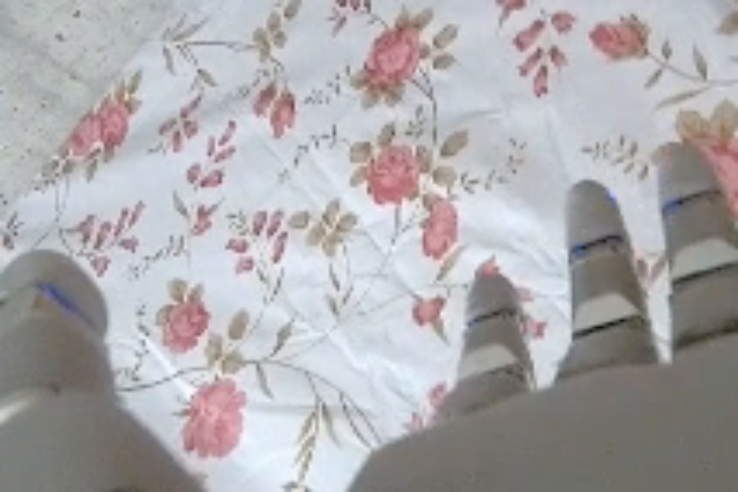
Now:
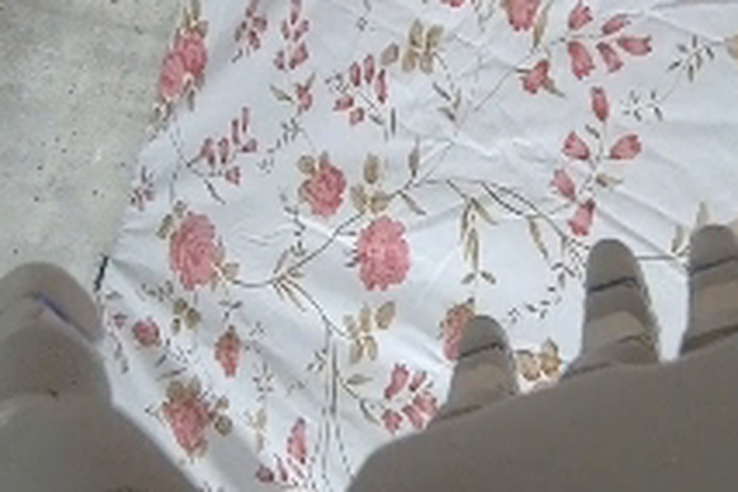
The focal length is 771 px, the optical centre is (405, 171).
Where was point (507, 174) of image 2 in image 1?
[366, 395]
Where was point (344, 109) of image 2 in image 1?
[236, 251]
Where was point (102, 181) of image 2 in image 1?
out of view
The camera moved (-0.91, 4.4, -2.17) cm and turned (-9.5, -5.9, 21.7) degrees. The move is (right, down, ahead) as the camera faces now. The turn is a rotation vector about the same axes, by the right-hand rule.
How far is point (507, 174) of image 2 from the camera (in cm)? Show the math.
Same point in image 1: (366, 395)
Lens distortion: small, but non-square pixels can throw off triangulation
Estimated depth: about 59.8 cm
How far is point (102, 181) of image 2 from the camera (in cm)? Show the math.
Same point in image 1: out of view, so can't triangulate
Estimated depth: about 107.2 cm
